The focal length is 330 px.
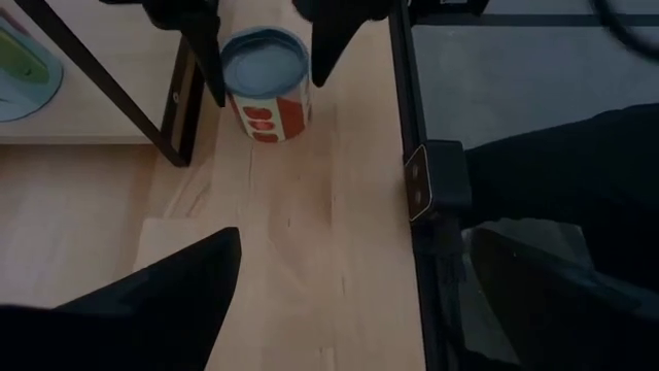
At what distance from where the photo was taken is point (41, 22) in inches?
5.16

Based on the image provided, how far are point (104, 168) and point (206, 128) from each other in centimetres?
8.4

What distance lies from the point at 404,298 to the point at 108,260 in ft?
0.691

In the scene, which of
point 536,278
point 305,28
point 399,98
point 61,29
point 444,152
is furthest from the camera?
point 305,28

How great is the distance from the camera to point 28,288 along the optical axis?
0.228 metres

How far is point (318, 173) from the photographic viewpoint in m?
0.263

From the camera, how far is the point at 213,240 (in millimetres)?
92

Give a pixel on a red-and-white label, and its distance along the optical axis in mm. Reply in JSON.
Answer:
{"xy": [264, 117], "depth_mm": 237}

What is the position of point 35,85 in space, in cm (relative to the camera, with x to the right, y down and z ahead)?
(-19.7, -6.9, 21.9)

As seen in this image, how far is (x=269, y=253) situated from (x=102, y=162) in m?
0.155

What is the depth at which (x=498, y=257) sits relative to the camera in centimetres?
9.2

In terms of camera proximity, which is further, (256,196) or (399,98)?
(399,98)

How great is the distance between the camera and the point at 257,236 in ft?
0.800

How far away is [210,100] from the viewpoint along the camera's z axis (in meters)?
0.287

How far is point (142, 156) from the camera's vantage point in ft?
0.871

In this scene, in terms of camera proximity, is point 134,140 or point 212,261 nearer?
point 212,261

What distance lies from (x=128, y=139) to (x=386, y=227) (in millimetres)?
191

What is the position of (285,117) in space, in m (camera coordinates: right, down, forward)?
(-0.034, -0.052, 0.244)
